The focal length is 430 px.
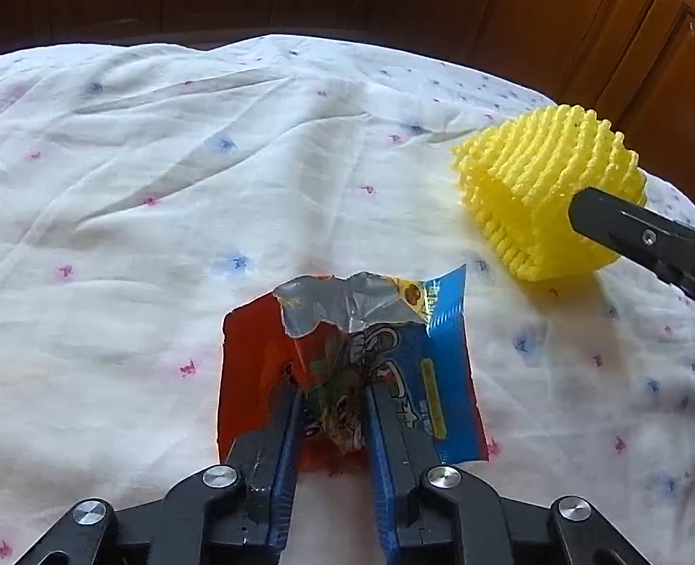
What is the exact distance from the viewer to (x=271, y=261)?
0.166m

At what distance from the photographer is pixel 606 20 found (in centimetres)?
61.9

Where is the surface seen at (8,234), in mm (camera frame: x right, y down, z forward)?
(-146, -21, 145)

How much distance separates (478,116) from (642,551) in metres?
0.271

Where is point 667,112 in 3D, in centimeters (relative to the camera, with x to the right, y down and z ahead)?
(57.8, -30.4, 57.7)

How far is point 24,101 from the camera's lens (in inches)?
7.57

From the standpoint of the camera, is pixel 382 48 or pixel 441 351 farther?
pixel 382 48

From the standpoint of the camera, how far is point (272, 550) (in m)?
0.066

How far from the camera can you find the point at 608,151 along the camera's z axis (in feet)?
0.532

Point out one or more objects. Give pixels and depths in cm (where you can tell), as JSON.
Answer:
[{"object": "white flowered cloth", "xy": [69, 246], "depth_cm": 15.0}, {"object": "yellow foam fruit net", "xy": [550, 190]}]

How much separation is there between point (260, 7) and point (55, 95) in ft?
4.081

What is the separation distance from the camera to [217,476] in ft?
0.255

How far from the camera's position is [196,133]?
0.202 meters

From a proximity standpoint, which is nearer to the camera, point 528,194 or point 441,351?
point 441,351

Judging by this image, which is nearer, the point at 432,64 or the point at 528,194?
the point at 528,194

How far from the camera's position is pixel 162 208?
0.563 ft

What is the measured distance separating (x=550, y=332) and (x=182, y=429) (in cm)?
15.8

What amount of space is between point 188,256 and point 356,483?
4.09 inches
